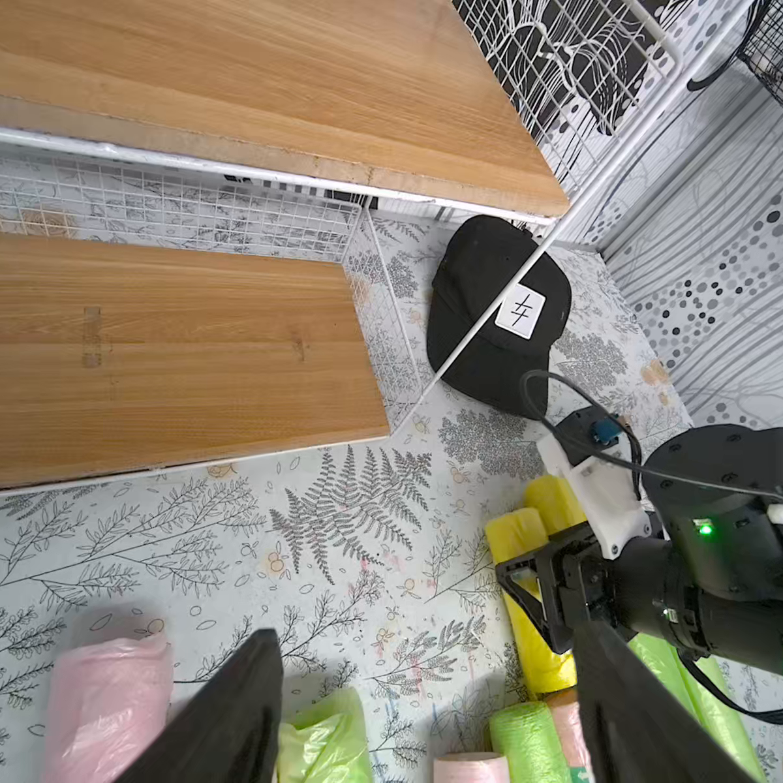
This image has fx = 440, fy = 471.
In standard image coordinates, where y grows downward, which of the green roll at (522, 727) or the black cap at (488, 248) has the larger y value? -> the green roll
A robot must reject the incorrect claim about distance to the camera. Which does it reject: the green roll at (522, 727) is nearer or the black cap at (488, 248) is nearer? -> the black cap is nearer
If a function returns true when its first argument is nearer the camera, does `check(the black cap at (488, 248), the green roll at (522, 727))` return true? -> no
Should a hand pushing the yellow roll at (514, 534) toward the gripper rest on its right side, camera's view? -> yes
